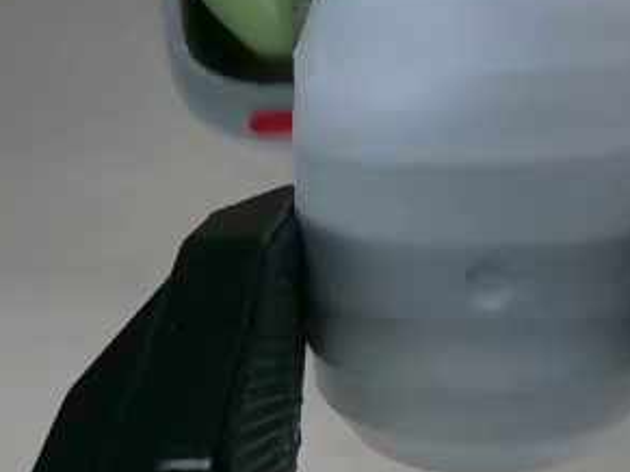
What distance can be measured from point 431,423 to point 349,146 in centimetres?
3.0

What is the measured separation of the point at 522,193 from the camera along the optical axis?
3.13 inches

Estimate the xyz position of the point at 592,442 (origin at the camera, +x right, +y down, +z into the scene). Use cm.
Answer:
(3.0, 2.2, 9.0)

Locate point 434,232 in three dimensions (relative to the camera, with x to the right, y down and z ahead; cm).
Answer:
(1.2, 0.0, 8.2)

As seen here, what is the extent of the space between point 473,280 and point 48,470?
41 mm

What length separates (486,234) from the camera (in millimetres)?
81

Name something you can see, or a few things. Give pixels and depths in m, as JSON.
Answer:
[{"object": "white case lid", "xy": [483, 185], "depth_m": 0.080}]

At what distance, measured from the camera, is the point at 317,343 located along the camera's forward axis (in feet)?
0.309

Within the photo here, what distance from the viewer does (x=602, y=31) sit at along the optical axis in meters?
0.081

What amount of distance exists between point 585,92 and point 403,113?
0.059 ft

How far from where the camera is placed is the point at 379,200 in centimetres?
8.3

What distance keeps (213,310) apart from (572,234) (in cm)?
3.5

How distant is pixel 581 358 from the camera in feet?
0.277

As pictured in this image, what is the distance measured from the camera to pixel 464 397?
0.284ft

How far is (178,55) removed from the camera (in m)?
0.127
